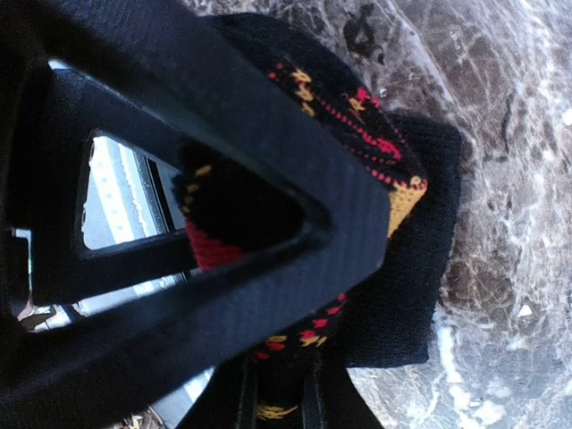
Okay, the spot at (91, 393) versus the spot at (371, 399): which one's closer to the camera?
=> spot at (91, 393)
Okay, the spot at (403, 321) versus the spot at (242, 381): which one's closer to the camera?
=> spot at (242, 381)
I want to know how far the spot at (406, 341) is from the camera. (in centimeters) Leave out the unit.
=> 7.4
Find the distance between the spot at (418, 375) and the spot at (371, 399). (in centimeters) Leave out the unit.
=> 2.8
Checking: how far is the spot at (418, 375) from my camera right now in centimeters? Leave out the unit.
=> 8.5
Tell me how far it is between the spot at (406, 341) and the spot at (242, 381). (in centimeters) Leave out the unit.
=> 4.9
